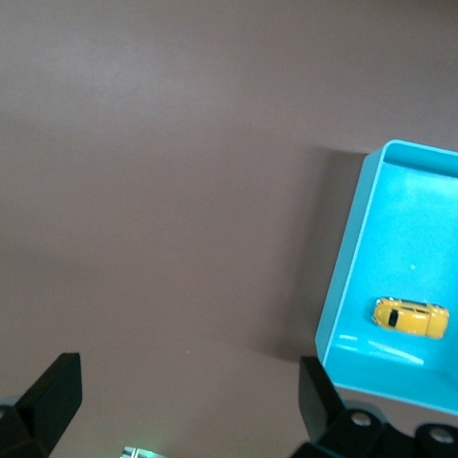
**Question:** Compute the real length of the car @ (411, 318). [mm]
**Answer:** 104 mm

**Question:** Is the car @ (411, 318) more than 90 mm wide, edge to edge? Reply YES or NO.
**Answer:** NO

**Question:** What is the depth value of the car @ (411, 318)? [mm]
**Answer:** 526 mm

